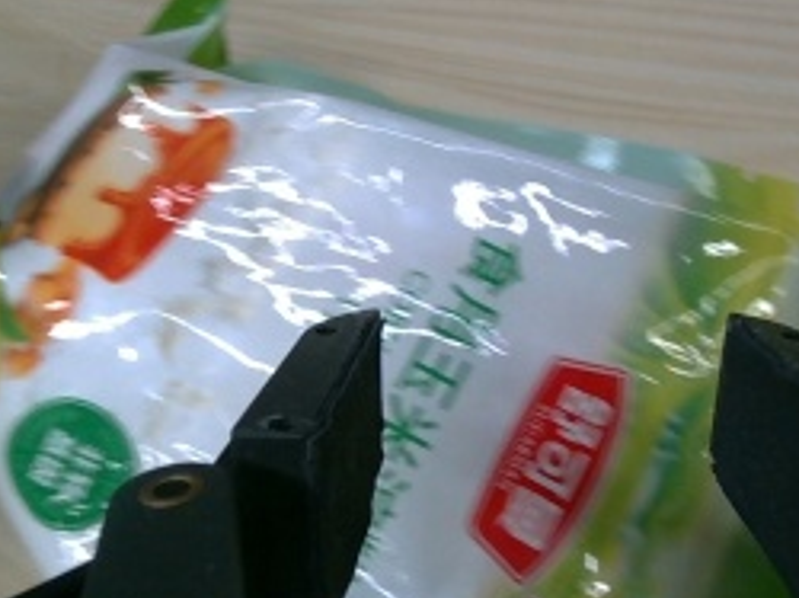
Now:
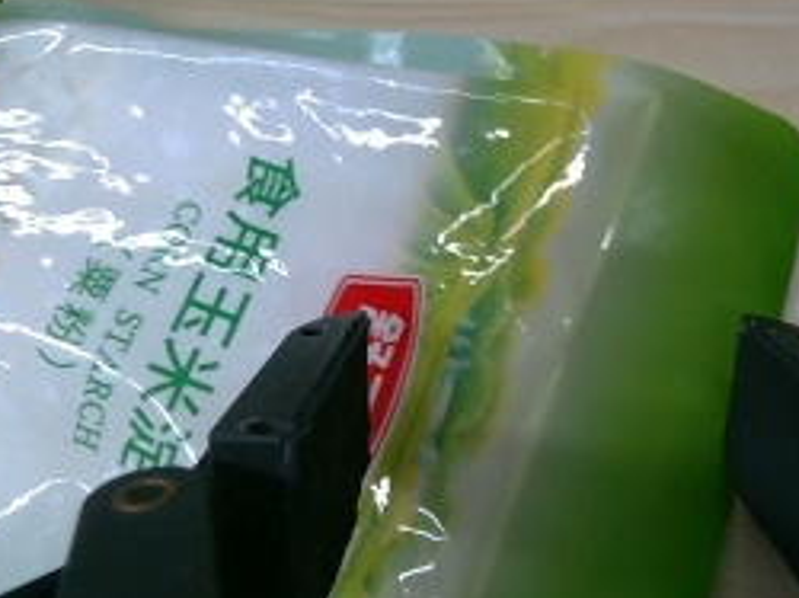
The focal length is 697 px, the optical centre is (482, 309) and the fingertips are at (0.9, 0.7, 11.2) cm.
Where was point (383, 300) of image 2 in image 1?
[591, 385]
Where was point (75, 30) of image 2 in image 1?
[329, 103]
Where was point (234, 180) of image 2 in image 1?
[461, 257]
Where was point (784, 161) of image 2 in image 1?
out of view
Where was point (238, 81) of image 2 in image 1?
[474, 169]
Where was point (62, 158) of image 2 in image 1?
[311, 217]
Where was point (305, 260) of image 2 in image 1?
[521, 339]
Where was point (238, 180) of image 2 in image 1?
[464, 257]
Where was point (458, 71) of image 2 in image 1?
[674, 187]
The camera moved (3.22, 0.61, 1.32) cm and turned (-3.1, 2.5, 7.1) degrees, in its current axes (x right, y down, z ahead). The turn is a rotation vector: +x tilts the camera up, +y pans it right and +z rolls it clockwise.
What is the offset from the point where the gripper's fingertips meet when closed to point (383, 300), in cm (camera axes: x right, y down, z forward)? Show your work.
Same point in image 1: (591, 385)
Lens distortion: small
Without the rotation = (591, 385) rotated by (3.1, -2.5, -7.1) degrees = (566, 335)
Disparity in x = 566 - 383 = 183 px
Pixels from centre = 566 - 482 = 84 px
Depth = (focal length · move right - pixels from centre · move ahead) / disparity = (697 · 3.22 - 84 · 1.32) / 183 = (2244.34 - 110.88) / 183 = 2133.46 / 183 = 11.7 cm
Right of the camera = (x - centre x) · depth / focal length = (383 - 482) · 11.7 / 697 = -1.7 cm
Down from the camera = (y - centre y) · depth / focal length = (300 - 309) · 11.7 / 697 = -0.2 cm
Offset = (right, down, depth) - fingertips = (-1.7, -0.2, 11.7) - (0.9, 0.7, 11.2) = (-2.6, -0.9, 0.5) cm
Between the fingers? maybe
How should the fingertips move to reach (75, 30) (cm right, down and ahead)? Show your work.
Same point in image 1: (329, 103)
Lens distortion: small
Without the rotation = (329, 103) rotated by (3.1, -2.5, -7.1) degrees = (266, 82)
Disparity in x = 266 - 75 = 191 px
Pixels from centre = 266 - 482 = -216 px
Depth = (focal length · move right - pixels from centre · move ahead) / disparity = (697 · 3.22 - (-216) · 1.32) / 191 = (2244.34 - (-285.12)) / 191 = 2529.46 / 191 = 13.2 cm
Right of the camera = (x - centre x) · depth / focal length = (75 - 482) · 13.2 / 697 = -7.7 cm
Down from the camera = (y - centre y) · depth / focal length = (30 - 309) · 13.2 / 697 = -5.3 cm
Offset = (right, down, depth) - fingertips = (-7.7, -5.3, 13.2) - (0.9, 0.7, 11.2) = (-8.6, -6.0, 2.0) cm
Between the fingers? no
